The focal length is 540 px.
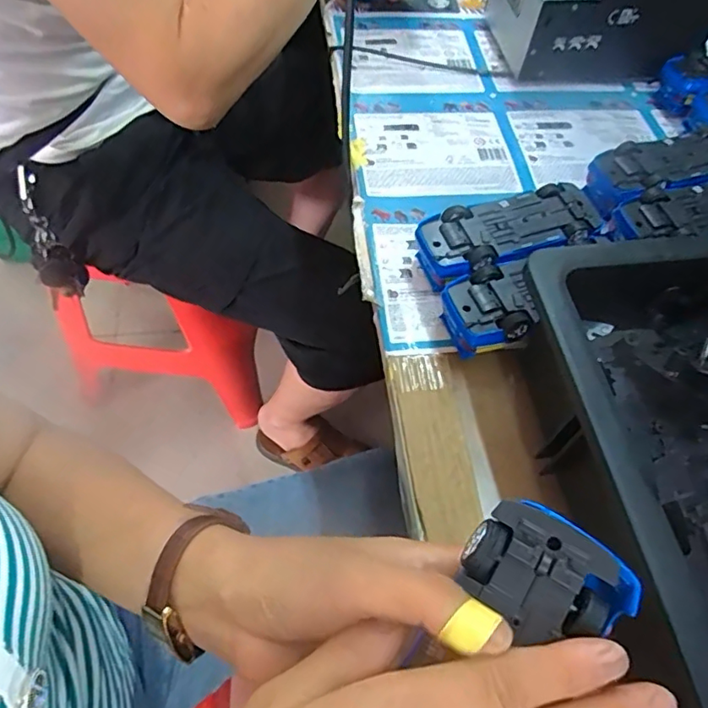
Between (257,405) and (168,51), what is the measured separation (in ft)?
2.394

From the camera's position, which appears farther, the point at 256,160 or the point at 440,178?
the point at 256,160

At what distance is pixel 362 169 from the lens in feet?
1.537

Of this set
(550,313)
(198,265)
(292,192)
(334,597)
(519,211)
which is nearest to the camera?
(334,597)

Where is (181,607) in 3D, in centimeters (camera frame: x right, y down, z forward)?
(-7.4, 10.8, 23.1)

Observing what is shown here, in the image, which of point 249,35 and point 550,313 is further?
point 249,35

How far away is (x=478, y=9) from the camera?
1.998ft

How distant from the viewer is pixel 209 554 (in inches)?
9.02

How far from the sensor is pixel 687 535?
22.9 cm

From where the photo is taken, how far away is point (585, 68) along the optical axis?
0.538 metres

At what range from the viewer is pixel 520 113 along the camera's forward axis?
515 millimetres

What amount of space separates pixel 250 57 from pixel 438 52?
0.713 feet

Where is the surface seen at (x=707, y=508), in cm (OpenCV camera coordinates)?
(15.2, 6.6, 23.4)

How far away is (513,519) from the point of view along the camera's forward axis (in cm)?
19.9

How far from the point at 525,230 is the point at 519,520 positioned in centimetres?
24.8

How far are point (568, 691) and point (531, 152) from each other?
436mm

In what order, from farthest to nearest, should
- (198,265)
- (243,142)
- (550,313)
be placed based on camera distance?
(243,142)
(198,265)
(550,313)

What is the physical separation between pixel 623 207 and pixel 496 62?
0.254 meters

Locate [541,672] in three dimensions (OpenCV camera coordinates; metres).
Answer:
(0.059, 0.101, 0.172)

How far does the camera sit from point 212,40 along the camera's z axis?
445 millimetres

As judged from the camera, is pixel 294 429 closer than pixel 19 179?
No

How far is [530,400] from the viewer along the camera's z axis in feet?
1.167

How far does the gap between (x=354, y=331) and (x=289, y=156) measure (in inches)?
15.25
